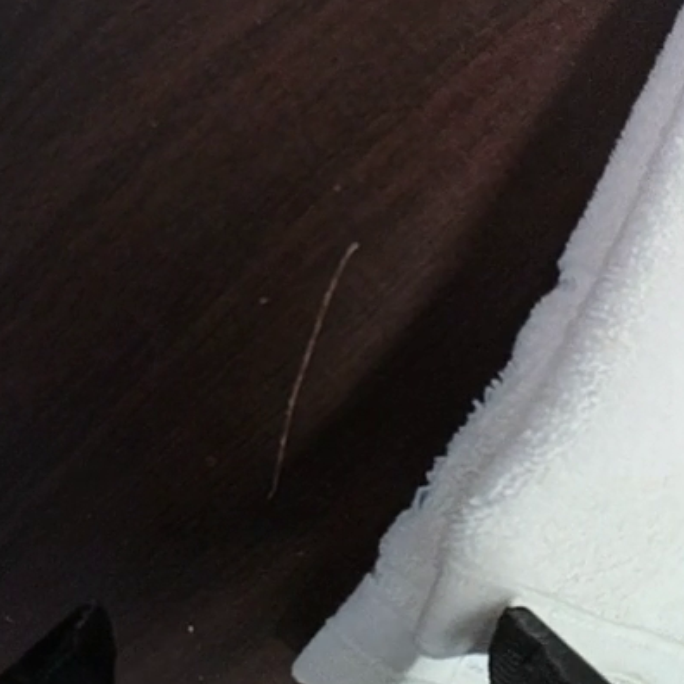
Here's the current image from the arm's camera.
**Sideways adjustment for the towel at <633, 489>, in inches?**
2.8 in to the right

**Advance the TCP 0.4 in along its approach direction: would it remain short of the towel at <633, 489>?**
Yes

